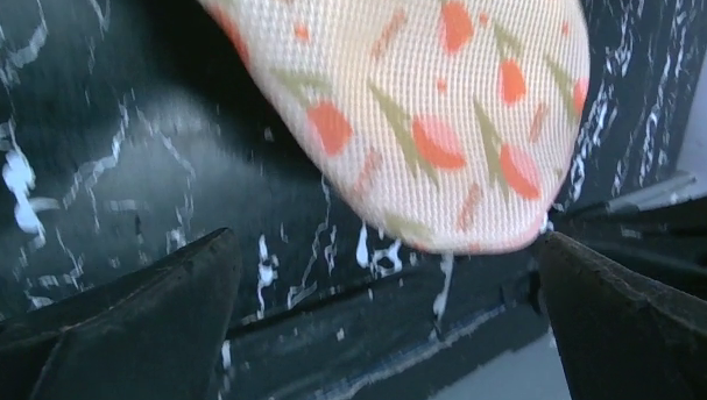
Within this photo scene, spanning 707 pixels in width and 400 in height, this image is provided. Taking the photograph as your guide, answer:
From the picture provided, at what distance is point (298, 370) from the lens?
30.5 centimetres

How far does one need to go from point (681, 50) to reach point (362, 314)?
47.4 centimetres

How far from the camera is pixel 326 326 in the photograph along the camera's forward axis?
309 millimetres

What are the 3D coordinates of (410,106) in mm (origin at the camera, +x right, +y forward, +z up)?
(23, 200, 38)

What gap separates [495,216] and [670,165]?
0.510m

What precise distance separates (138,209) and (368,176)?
97 mm

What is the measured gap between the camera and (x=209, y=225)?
0.774 feet

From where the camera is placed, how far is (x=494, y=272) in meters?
0.409

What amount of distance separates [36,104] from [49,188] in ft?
0.102

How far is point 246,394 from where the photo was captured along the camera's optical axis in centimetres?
28.4

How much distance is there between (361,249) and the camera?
0.993 feet

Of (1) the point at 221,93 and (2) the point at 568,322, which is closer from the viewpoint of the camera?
(2) the point at 568,322

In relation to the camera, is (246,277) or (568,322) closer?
(568,322)

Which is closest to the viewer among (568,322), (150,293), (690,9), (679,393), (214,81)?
(679,393)

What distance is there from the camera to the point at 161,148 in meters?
0.212

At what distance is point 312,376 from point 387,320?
0.062 meters

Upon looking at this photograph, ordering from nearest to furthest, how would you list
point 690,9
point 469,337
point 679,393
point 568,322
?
1. point 679,393
2. point 568,322
3. point 469,337
4. point 690,9

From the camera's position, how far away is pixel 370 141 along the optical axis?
0.190 meters

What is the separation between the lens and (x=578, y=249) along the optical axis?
11.9cm

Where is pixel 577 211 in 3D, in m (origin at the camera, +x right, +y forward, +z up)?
(0.218, 0.473, -0.011)

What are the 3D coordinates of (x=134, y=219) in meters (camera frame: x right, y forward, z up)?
(-0.089, 0.215, -0.008)

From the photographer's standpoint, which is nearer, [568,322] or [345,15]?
[568,322]

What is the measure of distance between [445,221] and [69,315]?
0.151m
